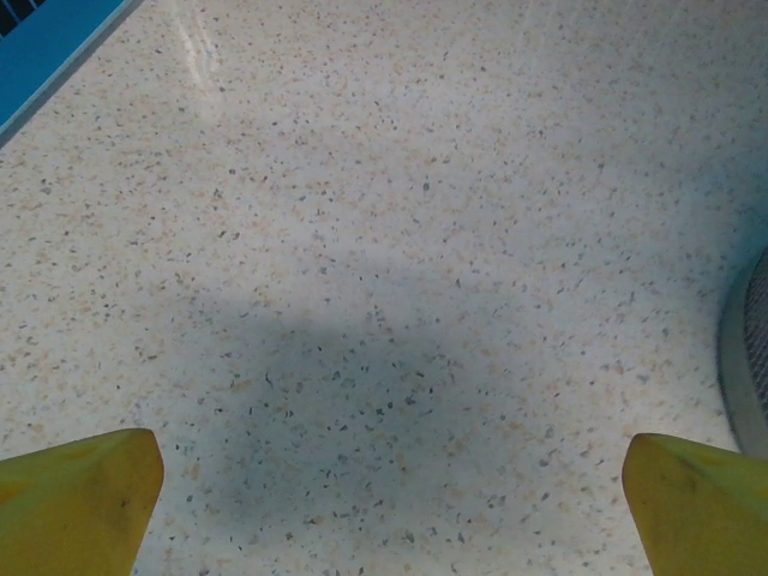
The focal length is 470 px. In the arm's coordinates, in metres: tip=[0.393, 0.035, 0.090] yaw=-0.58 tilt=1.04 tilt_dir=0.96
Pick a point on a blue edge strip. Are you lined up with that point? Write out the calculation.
Blue edge strip: pixel (48, 41)
Going straight down, the gripper lands at: (379, 510)
Offset right in the image ~ -0.218 m
Offset up in the image ~ 0.269 m
Image right, in the arm's axes = (cos(yaw), sin(yaw)) = (cos(-0.58), sin(-0.58)) = (0.836, -0.548)
Image up, in the arm's axes = (-sin(yaw), cos(yaw)) = (0.548, 0.836)
Move = offset right * image right + offset up * image up = -0.218 * (0.836, -0.548) + 0.269 * (0.548, 0.836) = (-0.035, 0.344) m
Goal = tip + move = (0.393, 0.035) + (-0.035, 0.344) = (0.358, 0.379) m
Length of the move = sqrt((-0.035)**2 + 0.344**2) = 0.346 m
Lined up (within 0.02 m)? 0.346 >= 0.02, so no
